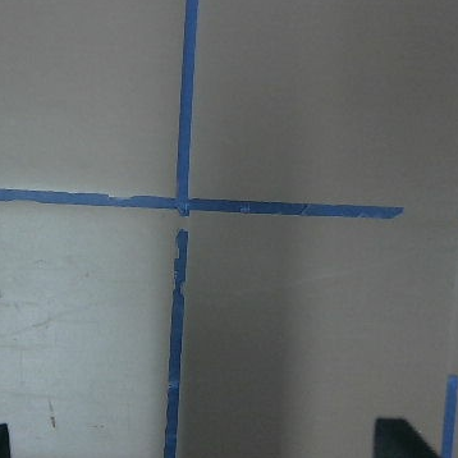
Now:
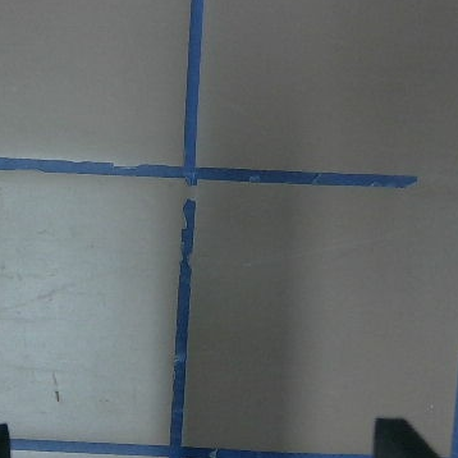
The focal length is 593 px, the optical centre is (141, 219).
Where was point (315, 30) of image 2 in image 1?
[304, 66]
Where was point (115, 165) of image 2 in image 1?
[110, 196]
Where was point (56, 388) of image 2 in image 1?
[52, 414]
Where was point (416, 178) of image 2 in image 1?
[402, 209]
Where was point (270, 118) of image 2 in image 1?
[261, 151]
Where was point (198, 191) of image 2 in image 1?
[191, 221]
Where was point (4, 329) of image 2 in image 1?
[1, 356]
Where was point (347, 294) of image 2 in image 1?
[336, 322]
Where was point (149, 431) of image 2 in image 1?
[142, 456]
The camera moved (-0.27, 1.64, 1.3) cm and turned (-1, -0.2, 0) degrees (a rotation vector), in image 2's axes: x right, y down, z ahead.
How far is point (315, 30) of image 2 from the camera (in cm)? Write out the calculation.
Same point in image 1: (304, 66)
Lens distortion: small
With the camera's turn undone = (304, 66) rotated by (1, 0.2, 0) degrees = (307, 55)
Disparity in y = 55 - 30 = 25 px
Pixels from centre = 55 - 219 = -164 px
Depth = (focal length * move down - pixels from centre * move ahead) / disparity = (593 * 1.64 - (-164) * 1.3) / 25 = (972.52 - (-213.2)) / 25 = 1185.72 / 25 = 47.4 cm
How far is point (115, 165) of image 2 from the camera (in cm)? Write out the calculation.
Same point in image 1: (110, 196)
Lens distortion: small
With the camera's turn undone = (110, 196) rotated by (1, 0.2, 0) degrees = (112, 186)
Disparity in y = 186 - 165 = 21 px
Pixels from centre = 186 - 219 = -33 px
Depth = (focal length * move down - pixels from centre * move ahead) / disparity = (593 * 1.64 - (-33) * 1.3) / 21 = (972.52 - (-42.9)) / 21 = 1015.42 / 21 = 48.4 cm
